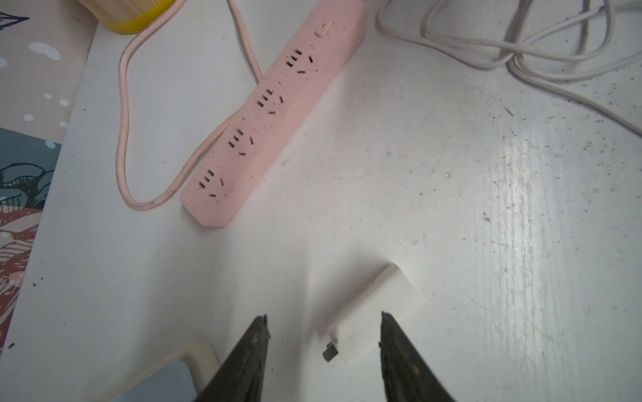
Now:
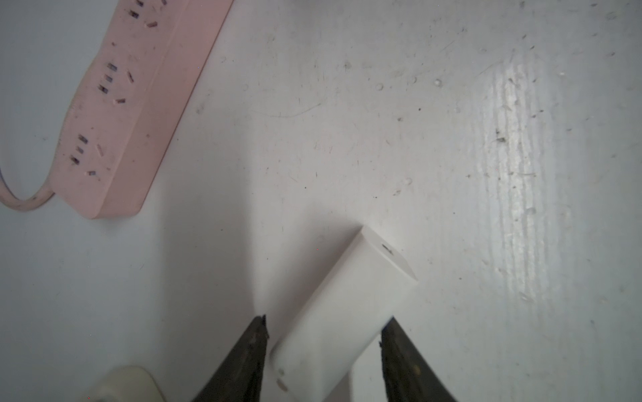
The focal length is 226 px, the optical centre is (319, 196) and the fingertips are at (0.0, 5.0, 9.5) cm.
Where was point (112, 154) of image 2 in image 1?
[229, 186]
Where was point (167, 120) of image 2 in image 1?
[263, 168]
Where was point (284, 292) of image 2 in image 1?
[326, 300]
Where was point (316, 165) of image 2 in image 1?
[360, 214]
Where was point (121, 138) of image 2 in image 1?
[238, 177]
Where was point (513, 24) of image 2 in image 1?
[497, 148]
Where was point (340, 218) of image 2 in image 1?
[373, 253]
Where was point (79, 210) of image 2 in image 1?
[199, 219]
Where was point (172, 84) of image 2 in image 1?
[273, 147]
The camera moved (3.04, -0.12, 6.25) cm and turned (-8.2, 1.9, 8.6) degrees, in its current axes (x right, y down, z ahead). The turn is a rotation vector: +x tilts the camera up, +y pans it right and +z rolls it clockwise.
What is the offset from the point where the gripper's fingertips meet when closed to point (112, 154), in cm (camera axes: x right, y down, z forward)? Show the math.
Match in image 1: (229, 186)
Lens distortion: small
Without the rotation = (229, 186) rotated by (8.2, -1.9, -8.6) degrees = (216, 168)
Disparity in x = 216 - 112 = 104 px
Pixels from centre = 216 - 319 = -103 px
Depth = (focal length · move right - pixels from centre · move ahead) / disparity = (226 · 3.04 - (-103) · 6.25) / 104 = (687.04 - (-643.75)) / 104 = 1330.79 / 104 = 12.8 cm
Right of the camera ≈ -11.8 cm
Down from the camera ≈ -2.2 cm
Offset = (right, down, depth) - fingertips = (-11.8, -2.2, 12.8) - (0.0, 5.0, 9.5) = (-11.8, -7.2, 3.3) cm
If I closed now, would that point be between the fingertips? no
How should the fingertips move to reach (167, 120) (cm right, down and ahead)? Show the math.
Match in image 1: (263, 168)
Lens distortion: small
Without the rotation = (263, 168) rotated by (8.2, -1.9, -8.6) degrees = (247, 144)
Disparity in x = 247 - 167 = 80 px
Pixels from centre = 247 - 319 = -72 px
Depth = (focal length · move right - pixels from centre · move ahead) / disparity = (226 · 3.04 - (-72) · 6.25) / 80 = (687.04 - (-450)) / 80 = 1137.04 / 80 = 14.2 cm
Right of the camera ≈ -9.6 cm
Down from the camera ≈ -4.5 cm
Offset = (right, down, depth) - fingertips = (-9.6, -4.5, 14.2) - (0.0, 5.0, 9.5) = (-9.6, -9.5, 4.7) cm
If I closed now, would that point be between the fingertips? no
